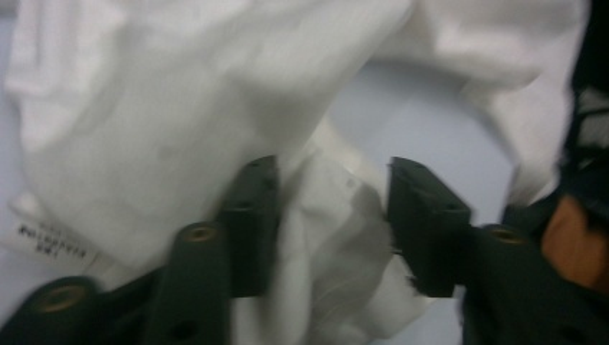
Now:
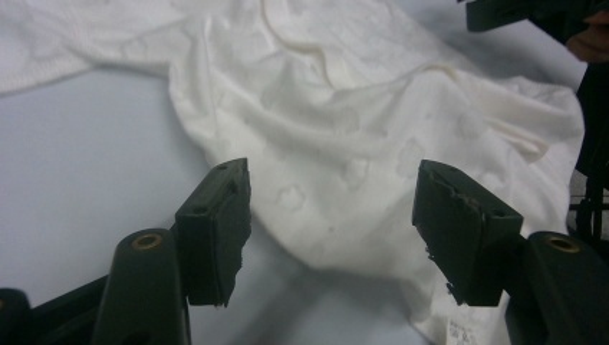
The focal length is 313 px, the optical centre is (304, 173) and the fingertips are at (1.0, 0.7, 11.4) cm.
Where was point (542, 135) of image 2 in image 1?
[534, 35]
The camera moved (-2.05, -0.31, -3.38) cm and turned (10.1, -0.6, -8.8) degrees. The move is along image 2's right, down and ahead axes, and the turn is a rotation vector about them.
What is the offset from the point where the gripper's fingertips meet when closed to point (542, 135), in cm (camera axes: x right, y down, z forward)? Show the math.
Match in image 1: (534, 35)
Lens distortion: too large to triangulate
Depth by eye ~ 21.3 cm
Right of the camera ~ 16.4 cm
Down from the camera ~ -2.6 cm
From the fingertips = (right, down, depth) - fingertips = (16.4, -2.6, 21.3) - (1.0, 0.7, 11.4) = (15.4, -3.3, 9.9) cm
If I closed now, would that point be between the fingertips? no
